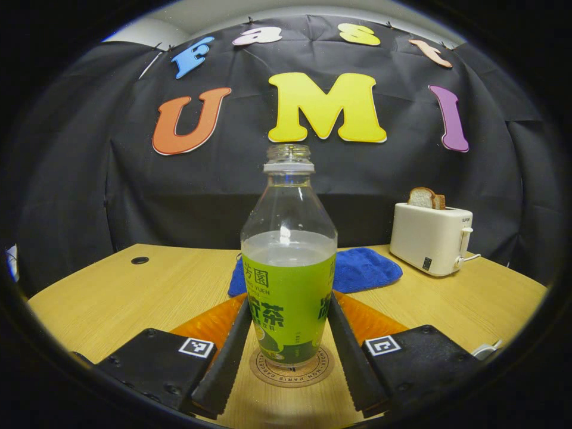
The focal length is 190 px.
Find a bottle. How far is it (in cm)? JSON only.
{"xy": [288, 237], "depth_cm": 9.1}
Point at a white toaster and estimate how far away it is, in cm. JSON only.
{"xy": [431, 231], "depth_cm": 29.8}
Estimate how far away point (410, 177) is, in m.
0.452
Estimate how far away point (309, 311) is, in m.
0.096
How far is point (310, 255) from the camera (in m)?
0.090
